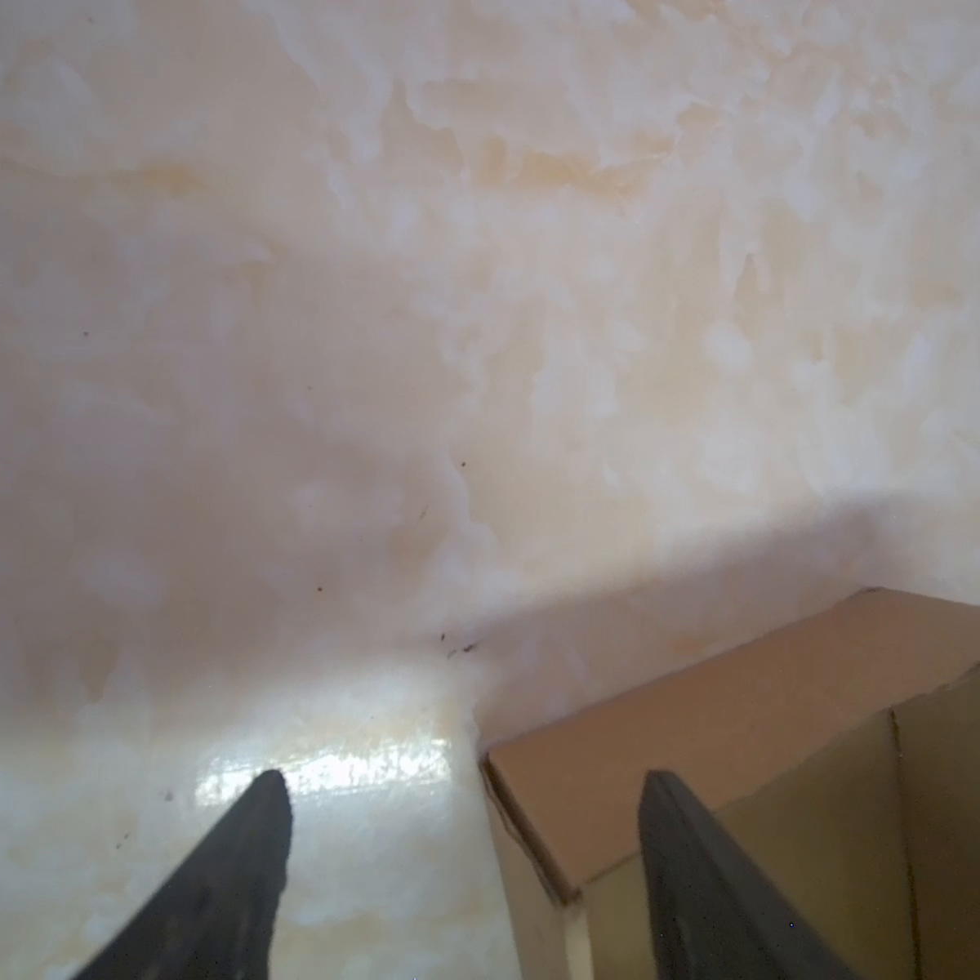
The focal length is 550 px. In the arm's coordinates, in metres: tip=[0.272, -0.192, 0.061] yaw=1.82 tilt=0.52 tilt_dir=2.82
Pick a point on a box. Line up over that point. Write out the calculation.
Box: at (759, 721)
Where the gripper would land: (408, 685)
Gap right in the picture ≈ 0.085 m
Gap up in the picture ≈ -0.007 m
Picture right, in the arm's axes = (cos(yaw), sin(yaw)) = (cos(1.82), sin(1.82)) = (-0.247, 0.969)
Picture up, in the arm's axes = (-sin(yaw), cos(yaw)) = (-0.969, -0.247)
Move = gap right * picture right + gap up * picture up = 0.085 * (-0.247, 0.969) + (-0.007) * (-0.969, -0.247) = (-0.014, 0.084) m
New position = tip + move = (0.272, -0.192) + (-0.014, 0.084) = (0.258, -0.108) m
Length of the move = sqrt((-0.014)^2 + 0.084^2) = 0.085 m
Lined up already (within 0.02 m)? 0.085 >= 0.02, so no
